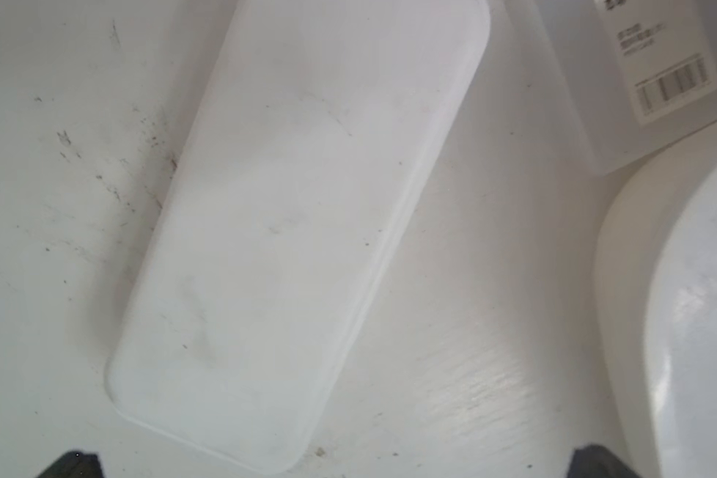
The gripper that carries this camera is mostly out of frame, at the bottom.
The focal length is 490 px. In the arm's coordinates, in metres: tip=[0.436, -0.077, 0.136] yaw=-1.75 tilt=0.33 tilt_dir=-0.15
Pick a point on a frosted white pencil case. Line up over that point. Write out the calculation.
Frosted white pencil case: at (296, 186)
Going straight down, the gripper lands at: (342, 292)
Error right in the image ~ -0.017 m
Error up in the image ~ 0.040 m
Image right, in the arm's axes = (cos(yaw), sin(yaw)) = (cos(-1.75), sin(-1.75)) = (-0.178, -0.984)
Image up, in the arm's axes = (-sin(yaw), cos(yaw)) = (0.984, -0.178)
Move = error right * image right + error up * image up = -0.017 * (-0.178, -0.984) + 0.040 * (0.984, -0.178) = (0.042, 0.010) m
Target = tip + move = (0.436, -0.077) + (0.042, 0.010) = (0.478, -0.067) m
Distance to move = sqrt(0.042**2 + 0.010**2) = 0.043 m
Lined up already (within 0.02 m)? 0.043 >= 0.02, so no
